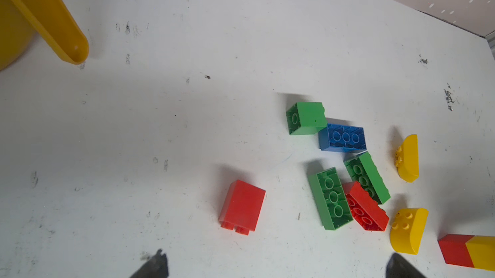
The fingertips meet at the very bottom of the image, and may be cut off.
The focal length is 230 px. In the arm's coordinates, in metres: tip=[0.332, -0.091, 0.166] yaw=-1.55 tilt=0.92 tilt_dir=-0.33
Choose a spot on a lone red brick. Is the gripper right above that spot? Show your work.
Lone red brick: pixel (242, 206)
Where the gripper would land: (213, 245)
Gap right in the image ≈ 0.019 m
Gap up in the image ≈ 0.033 m
Image right, in the arm's axes = (cos(yaw), sin(yaw)) = (cos(-1.55), sin(-1.55)) = (0.021, -1.000)
Image up, in the arm's axes = (-sin(yaw), cos(yaw)) = (1.000, 0.021)
Move = gap right × image right + gap up × image up = 0.019 × (0.021, -1.000) + 0.033 × (1.000, 0.021) = (0.033, -0.018) m
New position = tip + move = (0.332, -0.091) + (0.033, -0.018) = (0.365, -0.109) m
Distance to move = √(0.033² + (-0.018)²) = 0.038 m
Lined up (within 0.02 m)? 0.038 ≥ 0.02, so no
